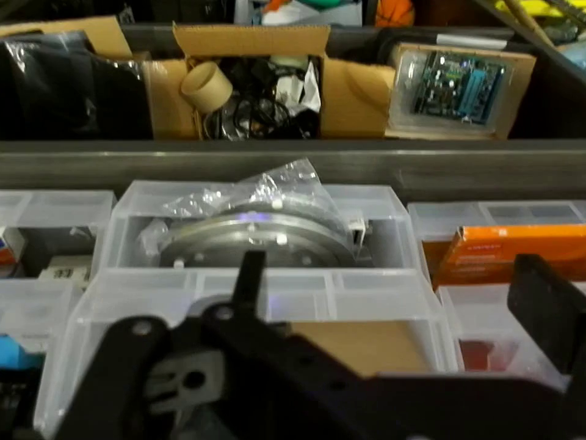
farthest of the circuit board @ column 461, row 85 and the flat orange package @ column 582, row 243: the circuit board
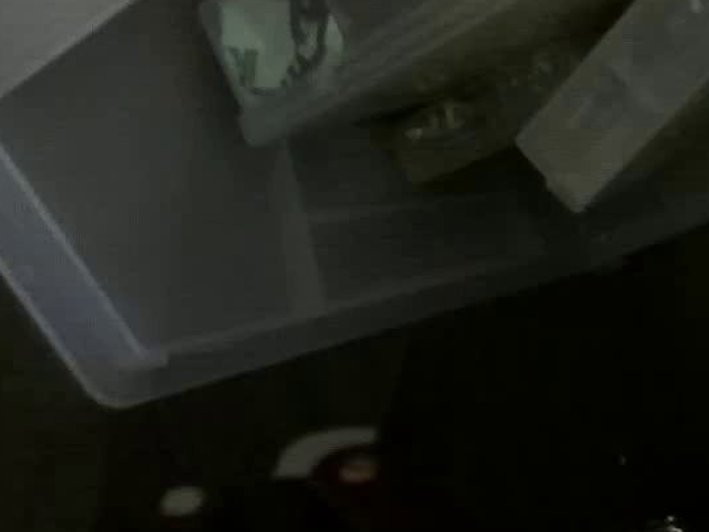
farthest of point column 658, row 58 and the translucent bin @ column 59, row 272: the translucent bin @ column 59, row 272
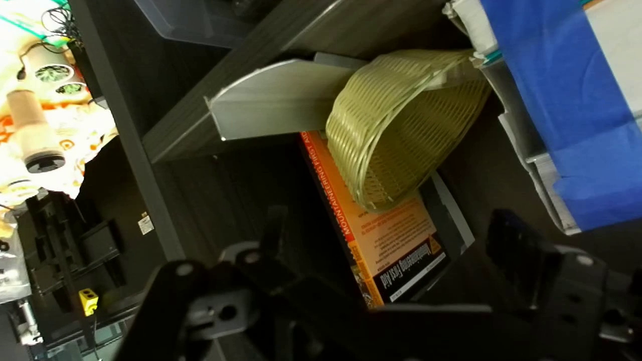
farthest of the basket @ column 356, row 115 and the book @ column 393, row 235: the book
